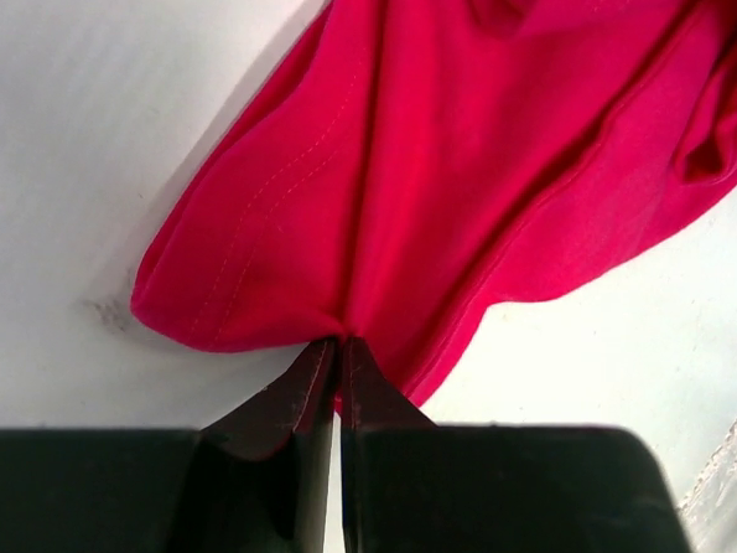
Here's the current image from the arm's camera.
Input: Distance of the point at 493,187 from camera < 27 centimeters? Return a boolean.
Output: True
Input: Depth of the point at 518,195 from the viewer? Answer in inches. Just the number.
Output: 6.4
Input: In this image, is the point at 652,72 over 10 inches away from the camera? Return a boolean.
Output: False
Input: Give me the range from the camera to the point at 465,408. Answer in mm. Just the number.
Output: 192
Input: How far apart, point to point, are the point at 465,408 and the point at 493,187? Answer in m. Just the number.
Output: 0.088
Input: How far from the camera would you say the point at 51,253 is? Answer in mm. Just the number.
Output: 99
